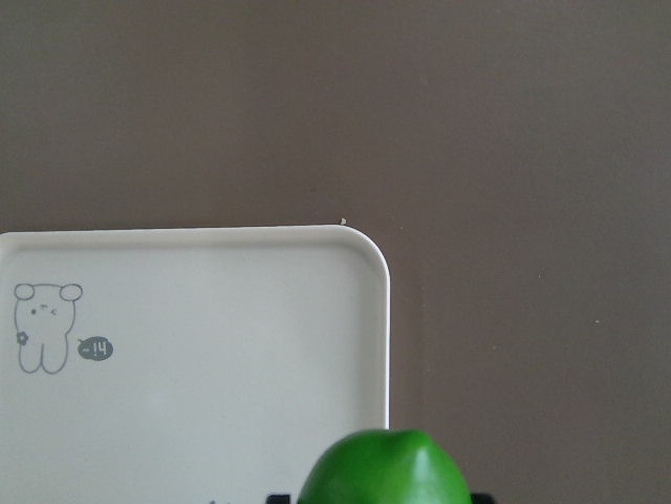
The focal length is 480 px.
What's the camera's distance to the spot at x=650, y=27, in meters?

Close to 0.265m.

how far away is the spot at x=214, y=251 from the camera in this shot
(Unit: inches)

That's 12.5in.

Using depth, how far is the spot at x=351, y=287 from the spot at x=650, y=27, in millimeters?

Estimated: 220mm.

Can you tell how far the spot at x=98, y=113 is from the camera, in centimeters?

I'd estimate 35.6cm.

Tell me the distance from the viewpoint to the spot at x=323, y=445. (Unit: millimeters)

Roughly 284mm from the viewpoint.

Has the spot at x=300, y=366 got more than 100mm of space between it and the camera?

Yes.

